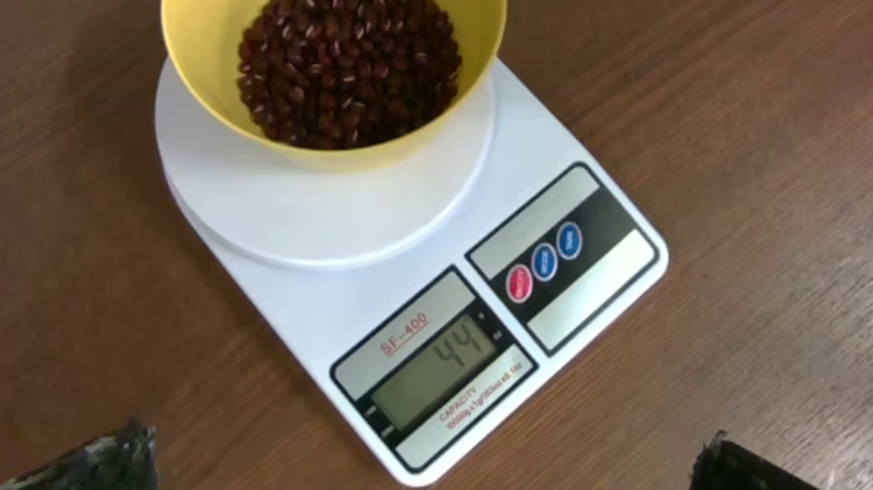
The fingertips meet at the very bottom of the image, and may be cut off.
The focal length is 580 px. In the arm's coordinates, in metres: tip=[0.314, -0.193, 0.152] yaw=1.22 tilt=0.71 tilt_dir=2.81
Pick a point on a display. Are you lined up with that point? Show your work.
Display: pixel (442, 365)
Going straight down, the gripper lands at: (437, 434)
Error right in the picture ≈ 0.003 m
Error up in the picture ≈ 0.028 m
Picture right, in the arm's axes = (cos(yaw), sin(yaw)) = (cos(1.22), sin(1.22)) = (0.344, 0.939)
Picture up, in the arm's axes = (-sin(yaw), cos(yaw)) = (-0.939, 0.344)
Move = error right * picture right + error up * picture up = 0.003 * (0.344, 0.939) + 0.028 * (-0.939, 0.344) = (-0.025, 0.012) m
New position = tip + move = (0.314, -0.193) + (-0.025, 0.012) = (0.289, -0.181) m
Length of the move = sqrt((-0.025)^2 + 0.012^2) = 0.028 m
Lined up (within 0.02 m)? 0.028 >= 0.02, so no
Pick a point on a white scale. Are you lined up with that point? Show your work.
White scale: pixel (435, 270)
Going straight down, the gripper lands at: (437, 434)
Error right in the picture ≈ -0.001 m
Error up in the picture ≈ 0.066 m
Picture right, in the arm's axes = (cos(yaw), sin(yaw)) = (cos(1.22), sin(1.22)) = (0.344, 0.939)
Picture up, in the arm's axes = (-sin(yaw), cos(yaw)) = (-0.939, 0.344)
Move = error right * picture right + error up * picture up = -0.001 * (0.344, 0.939) + 0.066 * (-0.939, 0.344) = (-0.062, 0.022) m
New position = tip + move = (0.314, -0.193) + (-0.062, 0.022) = (0.252, -0.171) m
Length of the move = sqrt((-0.062)^2 + 0.022^2) = 0.066 m
Lined up (within 0.02 m)? 0.066 >= 0.02, so no
